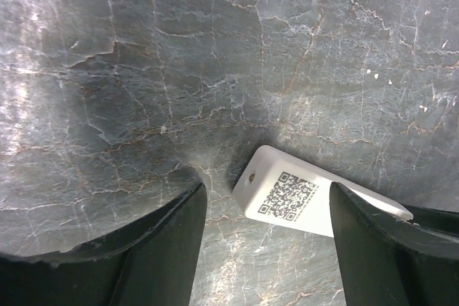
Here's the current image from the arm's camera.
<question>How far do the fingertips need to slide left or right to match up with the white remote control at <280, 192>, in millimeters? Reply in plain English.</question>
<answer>From here, 7 millimeters to the right.</answer>
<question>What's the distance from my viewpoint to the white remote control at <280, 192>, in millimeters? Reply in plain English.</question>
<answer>147 millimeters or so.</answer>
